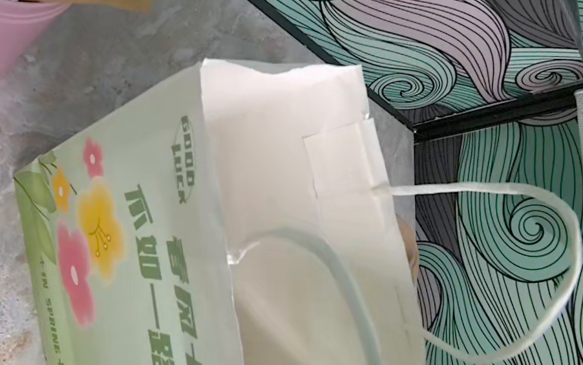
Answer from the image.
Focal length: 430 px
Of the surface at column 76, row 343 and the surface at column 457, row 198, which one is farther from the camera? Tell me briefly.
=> The surface at column 457, row 198 is further away.
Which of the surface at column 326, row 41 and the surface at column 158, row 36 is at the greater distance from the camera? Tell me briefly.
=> I'd go with the surface at column 326, row 41.
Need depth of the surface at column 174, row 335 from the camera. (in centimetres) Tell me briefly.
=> Roughly 20.6 cm.
